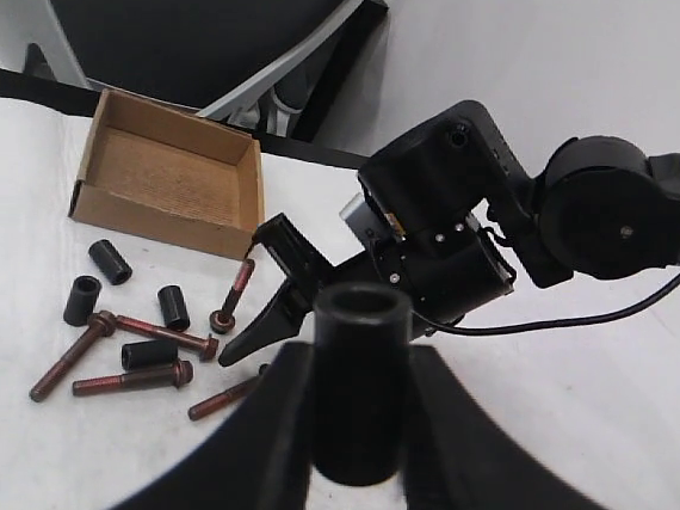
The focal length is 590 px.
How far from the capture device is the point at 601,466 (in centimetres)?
55.7

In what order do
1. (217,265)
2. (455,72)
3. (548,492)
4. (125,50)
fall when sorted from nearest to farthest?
1. (548,492)
2. (217,265)
3. (125,50)
4. (455,72)

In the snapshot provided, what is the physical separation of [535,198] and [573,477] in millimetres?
314

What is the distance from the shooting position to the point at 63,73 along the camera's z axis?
72.9 cm

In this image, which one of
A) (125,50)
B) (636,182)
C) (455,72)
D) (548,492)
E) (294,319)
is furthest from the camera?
(455,72)

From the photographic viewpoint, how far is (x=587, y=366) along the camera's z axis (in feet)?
2.213

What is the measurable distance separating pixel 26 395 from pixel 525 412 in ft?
1.378

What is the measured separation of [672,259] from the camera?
30.6cm

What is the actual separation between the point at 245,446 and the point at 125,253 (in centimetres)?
43.0

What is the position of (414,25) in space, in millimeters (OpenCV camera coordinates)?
(181, -558, 1409)

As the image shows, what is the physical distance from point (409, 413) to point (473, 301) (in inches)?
9.72

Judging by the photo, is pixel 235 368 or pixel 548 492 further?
pixel 235 368

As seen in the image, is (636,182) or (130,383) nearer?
(636,182)

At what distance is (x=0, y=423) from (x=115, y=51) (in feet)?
1.850

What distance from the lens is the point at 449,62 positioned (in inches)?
50.41

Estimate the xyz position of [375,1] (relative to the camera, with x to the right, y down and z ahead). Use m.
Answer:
(0.093, -0.668, 1.530)

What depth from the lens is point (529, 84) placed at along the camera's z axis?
1.070m

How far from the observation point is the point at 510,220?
32.9 centimetres

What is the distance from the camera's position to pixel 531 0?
3.495 feet

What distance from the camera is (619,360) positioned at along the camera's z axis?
0.717 meters

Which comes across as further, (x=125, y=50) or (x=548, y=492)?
(x=125, y=50)

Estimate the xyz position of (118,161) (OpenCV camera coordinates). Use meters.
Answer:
(-0.206, -0.087, 0.552)

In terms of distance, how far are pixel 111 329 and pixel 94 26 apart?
48.1 centimetres
